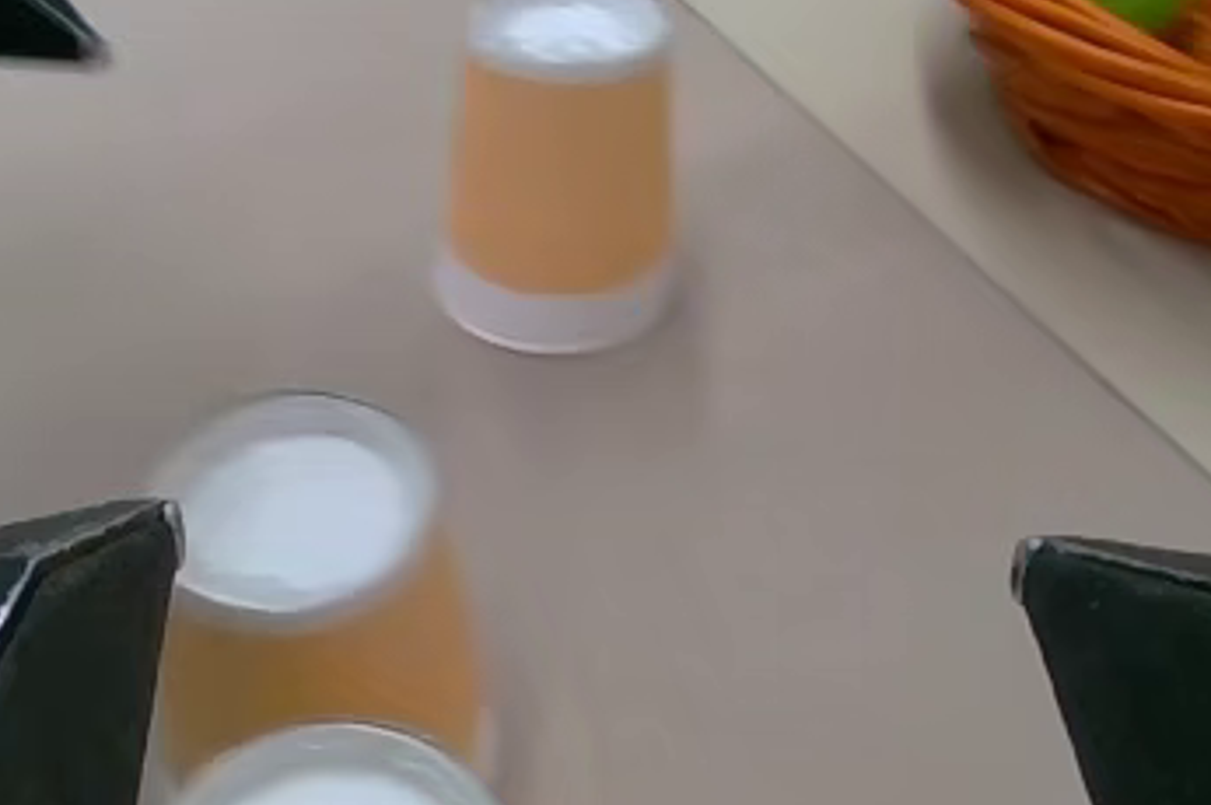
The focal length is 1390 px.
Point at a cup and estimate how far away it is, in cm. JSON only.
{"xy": [558, 264], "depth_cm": 37.1}
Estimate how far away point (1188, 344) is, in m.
0.40
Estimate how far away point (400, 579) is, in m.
0.23
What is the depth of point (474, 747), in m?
0.29
